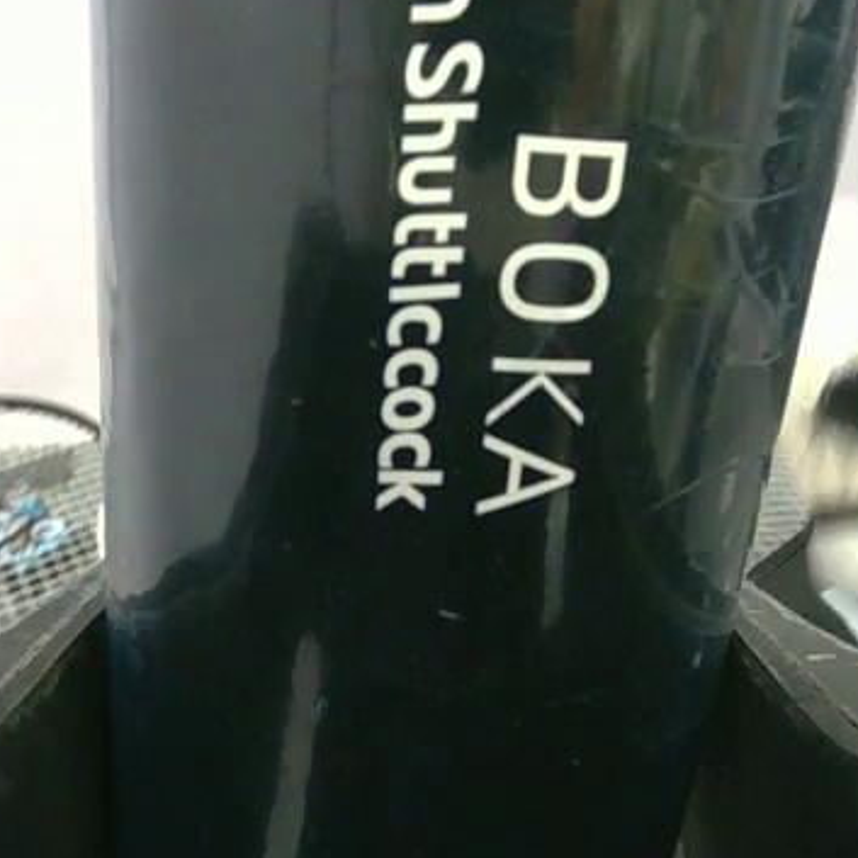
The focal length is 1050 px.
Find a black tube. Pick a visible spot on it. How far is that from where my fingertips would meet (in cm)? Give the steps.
Where the fingertips would meet: pixel (411, 570), depth ~ 14.9 cm
Black tube: pixel (455, 348), depth ~ 7.4 cm
Ahead = object depth - fingertip depth = 7.4 - 14.9 = -7.5 cm
Right of the fingertips ~ 0.4 cm
Down from the fingertips ~ -2.5 cm
Distance = sqrt(ahead**2 + right**2 + down**2) = sqrt((-7.5)**2 + 0.4**2 + (-2.5)**2) = 7.9 cm
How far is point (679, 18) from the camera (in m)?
0.068
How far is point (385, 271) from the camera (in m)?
0.072
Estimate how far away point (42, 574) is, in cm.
52.1
